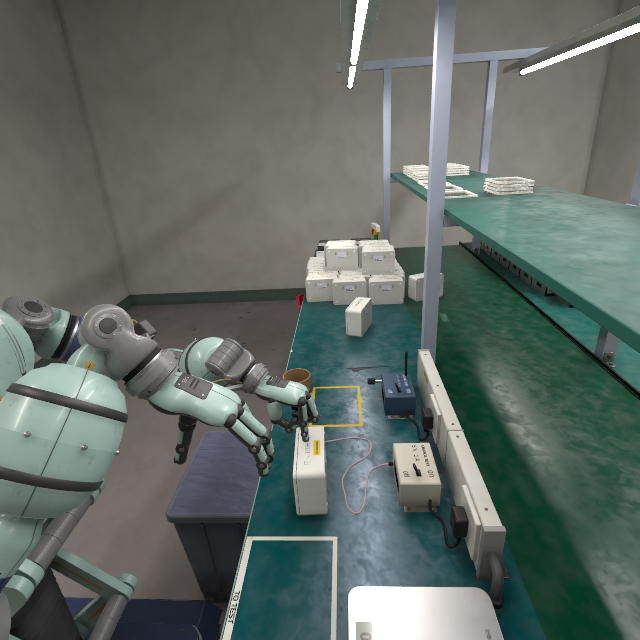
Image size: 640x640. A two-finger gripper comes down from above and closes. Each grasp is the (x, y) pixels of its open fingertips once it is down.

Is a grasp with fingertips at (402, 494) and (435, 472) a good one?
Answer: No

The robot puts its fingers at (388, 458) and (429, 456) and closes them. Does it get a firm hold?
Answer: No

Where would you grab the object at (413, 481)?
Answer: [[396, 484], [442, 481]]

